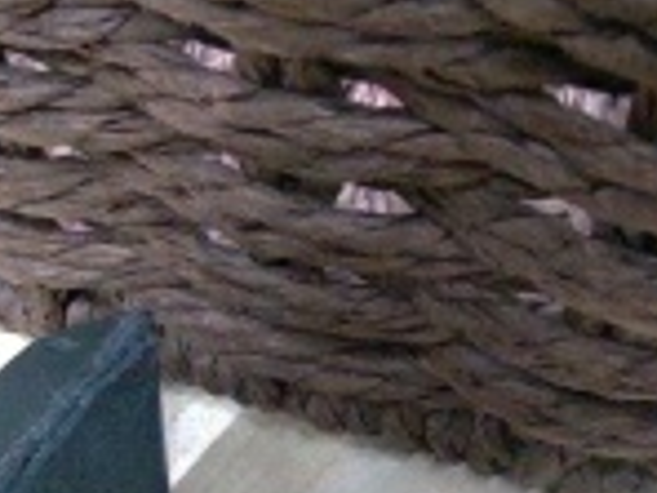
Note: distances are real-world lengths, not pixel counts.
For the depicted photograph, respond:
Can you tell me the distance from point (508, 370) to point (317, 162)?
0.109 ft

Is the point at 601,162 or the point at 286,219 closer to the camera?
the point at 601,162

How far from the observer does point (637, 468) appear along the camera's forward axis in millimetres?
109

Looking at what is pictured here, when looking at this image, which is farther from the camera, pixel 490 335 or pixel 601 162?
pixel 490 335

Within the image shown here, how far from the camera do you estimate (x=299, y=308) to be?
0.351ft

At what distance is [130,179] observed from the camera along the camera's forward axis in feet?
0.326

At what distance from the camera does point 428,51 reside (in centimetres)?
7.0

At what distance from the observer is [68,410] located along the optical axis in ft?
0.251

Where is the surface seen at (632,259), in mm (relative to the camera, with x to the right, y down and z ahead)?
(26, 1, 80)

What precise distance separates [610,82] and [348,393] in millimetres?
61

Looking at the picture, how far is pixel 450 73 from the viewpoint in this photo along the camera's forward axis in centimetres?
7.1

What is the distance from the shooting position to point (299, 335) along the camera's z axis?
0.368 ft

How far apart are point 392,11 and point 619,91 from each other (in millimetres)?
17

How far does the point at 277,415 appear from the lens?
0.130 m

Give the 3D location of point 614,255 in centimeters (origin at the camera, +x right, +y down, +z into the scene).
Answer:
(2.5, 0.1, 8.0)
